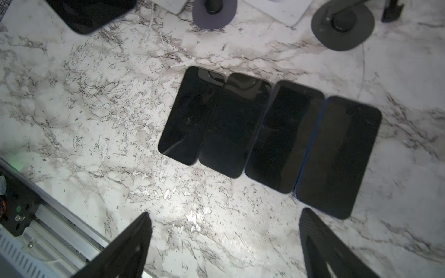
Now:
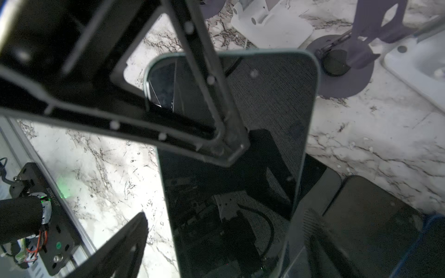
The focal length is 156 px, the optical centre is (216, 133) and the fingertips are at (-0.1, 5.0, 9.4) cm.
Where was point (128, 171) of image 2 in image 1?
[74, 128]
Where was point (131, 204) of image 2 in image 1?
[81, 153]
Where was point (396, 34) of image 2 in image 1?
out of view
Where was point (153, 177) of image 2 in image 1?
[96, 125]
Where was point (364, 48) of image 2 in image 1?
out of view
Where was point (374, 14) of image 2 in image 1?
out of view
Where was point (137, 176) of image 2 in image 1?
[82, 130]
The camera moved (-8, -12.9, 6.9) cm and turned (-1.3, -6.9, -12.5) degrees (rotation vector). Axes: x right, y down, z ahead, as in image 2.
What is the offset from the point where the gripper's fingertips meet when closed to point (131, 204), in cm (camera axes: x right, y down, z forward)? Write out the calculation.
Same point in image 1: (81, 153)
Lens distortion: small
With the camera's turn undone = (81, 153) rotated by (1.3, 6.9, 12.5) degrees = (110, 123)
Parallax in y = 123 - 204 = -81 px
Pixels from centre = 123 - 133 = -10 px
Depth = (focal length * move down - pixels from centre * move ahead) / parallax = (156 * (-12.9) - (-10) * 6.9) / (-81) = (-2012.4 - (-69)) / (-81) = -1943.4 / (-81) = 24.0 cm
Right of the camera: about -13.2 cm
Down from the camera: about 10.3 cm
From the fingertips = (right, down, depth) - fingertips = (-13.2, 10.3, 24.0) - (-0.1, 5.0, 9.4) = (-13.1, 5.3, 14.6) cm
If I closed now, would that point be between the fingertips? no
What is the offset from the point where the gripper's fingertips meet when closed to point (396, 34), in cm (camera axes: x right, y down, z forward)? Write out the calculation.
Same point in image 1: out of view, so can't triangulate
Depth by eye: about 14.3 cm
Right of the camera: about 16.6 cm
Down from the camera: about -8.5 cm
From the fingertips = (right, down, depth) - fingertips = (16.6, -8.5, 14.3) - (-0.1, 5.0, 9.4) = (16.7, -13.5, 4.9) cm
If I closed now, would that point be between the fingertips? no
